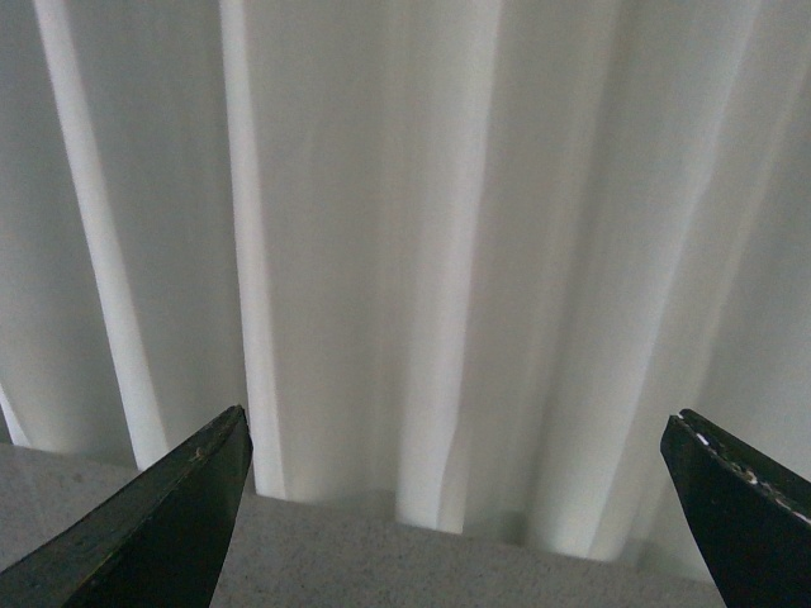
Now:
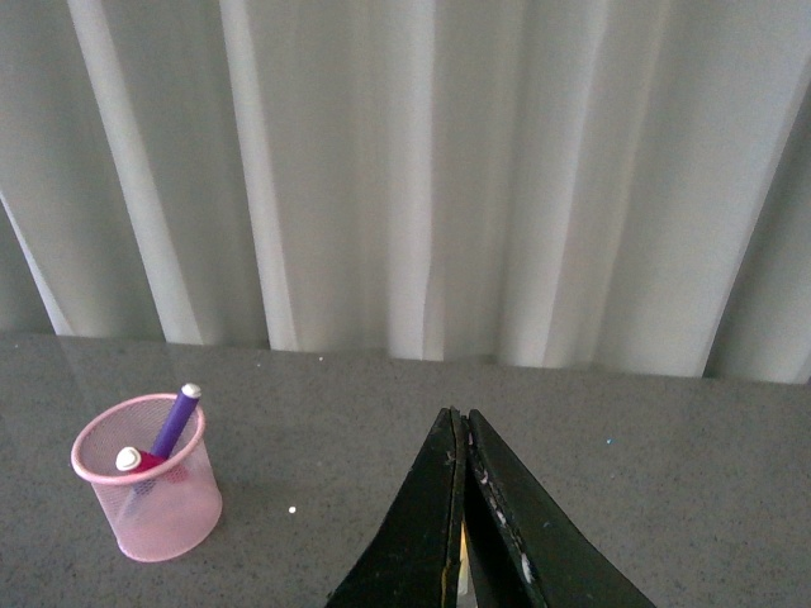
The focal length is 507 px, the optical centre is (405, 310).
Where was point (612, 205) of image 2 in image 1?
[690, 372]
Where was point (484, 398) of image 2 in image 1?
[511, 606]
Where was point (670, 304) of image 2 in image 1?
hidden
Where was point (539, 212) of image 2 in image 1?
[597, 374]
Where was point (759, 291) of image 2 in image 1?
out of view
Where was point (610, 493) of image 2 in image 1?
out of view
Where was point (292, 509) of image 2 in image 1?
out of view
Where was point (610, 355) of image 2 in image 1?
[671, 543]
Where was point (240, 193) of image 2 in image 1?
[237, 308]
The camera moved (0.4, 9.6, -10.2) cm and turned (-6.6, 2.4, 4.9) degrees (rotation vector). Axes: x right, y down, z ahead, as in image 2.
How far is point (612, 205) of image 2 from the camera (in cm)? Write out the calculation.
Same point in image 1: (690, 372)
Lens distortion: small
Corrected for the turn = (690, 372) rotated by (6.6, -2.4, -4.9) degrees = (663, 290)
Disparity in y = 290 - 205 = 85 px
Pixels from centre = 290 - 310 = -20 px
Depth = (focal length * move down - pixels from centre * move ahead) / disparity = (507 * 9.6 - (-20) * (-10.2)) / 85 = (4867.2 - 204) / 85 = 4663.2 / 85 = 54.9 cm
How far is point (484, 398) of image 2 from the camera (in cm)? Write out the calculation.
Same point in image 1: (511, 606)
Lens distortion: small
Corrected for the turn = (511, 606) rotated by (6.6, -2.4, -4.9) degrees = (505, 522)
Disparity in y = 522 - 398 = 124 px
Pixels from centre = 522 - 310 = 212 px
Depth = (focal length * move down - pixels from centre * move ahead) / disparity = (507 * 9.6 - 212 * (-10.2)) / 124 = (4867.2 - (-2162.4)) / 124 = 7029.6 / 124 = 56.7 cm
